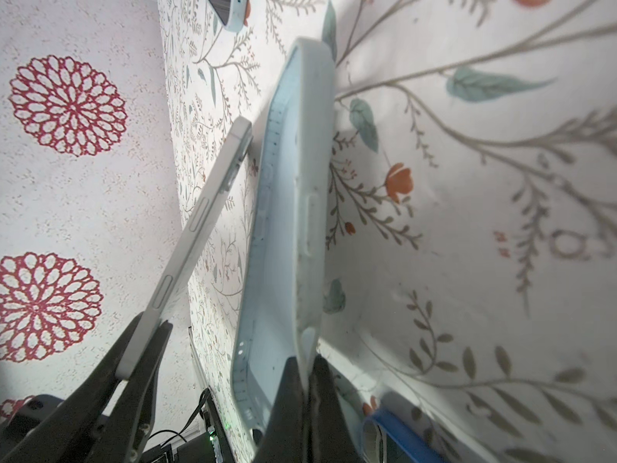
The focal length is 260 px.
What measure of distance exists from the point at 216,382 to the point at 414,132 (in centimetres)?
48.2

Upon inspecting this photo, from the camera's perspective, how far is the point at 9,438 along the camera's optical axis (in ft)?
0.475

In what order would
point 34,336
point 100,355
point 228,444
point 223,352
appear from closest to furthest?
1. point 223,352
2. point 228,444
3. point 34,336
4. point 100,355

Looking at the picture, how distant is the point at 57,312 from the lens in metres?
0.535

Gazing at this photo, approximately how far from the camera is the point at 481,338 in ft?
0.242

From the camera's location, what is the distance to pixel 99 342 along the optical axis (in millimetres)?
584

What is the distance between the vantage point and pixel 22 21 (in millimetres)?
442

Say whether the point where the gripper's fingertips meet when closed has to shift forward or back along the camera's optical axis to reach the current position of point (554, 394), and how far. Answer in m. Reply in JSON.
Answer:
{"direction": "back", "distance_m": 0.034}

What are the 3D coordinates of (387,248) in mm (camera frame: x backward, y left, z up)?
(-97, -30, -6)

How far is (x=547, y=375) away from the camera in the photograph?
0.062 metres

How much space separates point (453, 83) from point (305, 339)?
8.1cm

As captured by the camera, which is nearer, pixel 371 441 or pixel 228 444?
pixel 371 441

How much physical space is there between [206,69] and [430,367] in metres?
0.310

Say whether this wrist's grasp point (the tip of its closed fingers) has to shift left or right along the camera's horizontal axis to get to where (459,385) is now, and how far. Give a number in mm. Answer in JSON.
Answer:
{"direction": "right", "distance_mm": 48}

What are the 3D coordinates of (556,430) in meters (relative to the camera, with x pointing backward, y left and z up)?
(-0.062, -0.059, -0.044)

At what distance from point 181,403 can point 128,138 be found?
2.124ft

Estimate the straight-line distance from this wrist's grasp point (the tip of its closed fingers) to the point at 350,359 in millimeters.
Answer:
38

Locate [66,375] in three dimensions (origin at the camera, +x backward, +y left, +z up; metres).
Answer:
(-0.561, 0.519, -0.288)

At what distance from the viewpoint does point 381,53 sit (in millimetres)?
88

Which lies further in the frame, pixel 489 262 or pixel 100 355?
pixel 100 355

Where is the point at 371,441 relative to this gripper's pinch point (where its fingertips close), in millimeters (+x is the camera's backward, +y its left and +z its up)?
(-13, -27, -33)

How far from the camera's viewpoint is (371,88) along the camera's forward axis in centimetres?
9.3

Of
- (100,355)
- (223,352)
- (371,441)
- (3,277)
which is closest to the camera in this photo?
(371,441)

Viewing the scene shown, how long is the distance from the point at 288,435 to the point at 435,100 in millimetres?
92

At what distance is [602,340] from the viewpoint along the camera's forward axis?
5.4cm

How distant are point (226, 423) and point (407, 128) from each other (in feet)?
1.569

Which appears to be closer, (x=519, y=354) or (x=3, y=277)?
(x=519, y=354)
